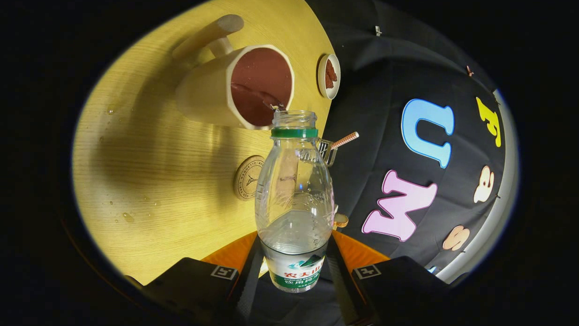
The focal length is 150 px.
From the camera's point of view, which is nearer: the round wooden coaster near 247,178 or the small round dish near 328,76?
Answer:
The round wooden coaster.
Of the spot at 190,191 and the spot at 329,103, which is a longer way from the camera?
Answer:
The spot at 329,103.
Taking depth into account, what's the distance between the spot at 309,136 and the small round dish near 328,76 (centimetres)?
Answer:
53.1 centimeters.
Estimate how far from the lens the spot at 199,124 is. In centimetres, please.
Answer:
16.4 centimeters.
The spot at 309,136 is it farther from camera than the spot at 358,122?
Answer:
Nope.
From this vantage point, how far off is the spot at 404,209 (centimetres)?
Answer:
48.9 centimeters.
